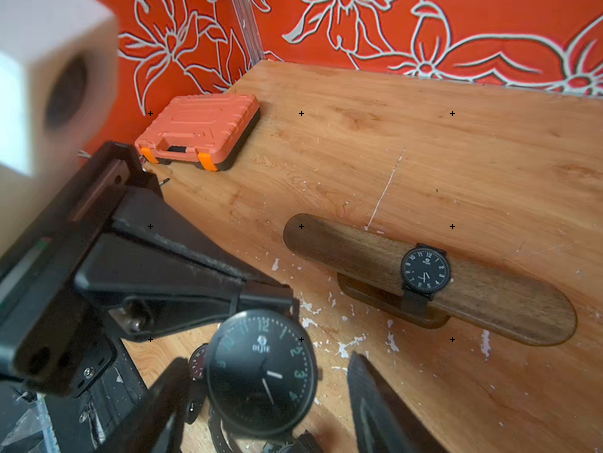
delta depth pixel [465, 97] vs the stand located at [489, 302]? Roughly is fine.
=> 253 millimeters
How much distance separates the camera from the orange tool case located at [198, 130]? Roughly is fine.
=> 455 millimeters
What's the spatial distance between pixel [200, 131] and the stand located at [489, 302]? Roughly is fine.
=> 458 millimeters
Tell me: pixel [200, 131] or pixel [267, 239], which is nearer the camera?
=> pixel [267, 239]
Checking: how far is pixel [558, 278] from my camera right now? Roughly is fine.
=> 305 millimeters
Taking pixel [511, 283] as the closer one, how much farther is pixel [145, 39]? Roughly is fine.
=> 228 millimeters
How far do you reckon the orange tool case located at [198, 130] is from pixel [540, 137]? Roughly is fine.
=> 540 millimeters
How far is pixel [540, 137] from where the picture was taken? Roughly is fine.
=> 423 millimeters
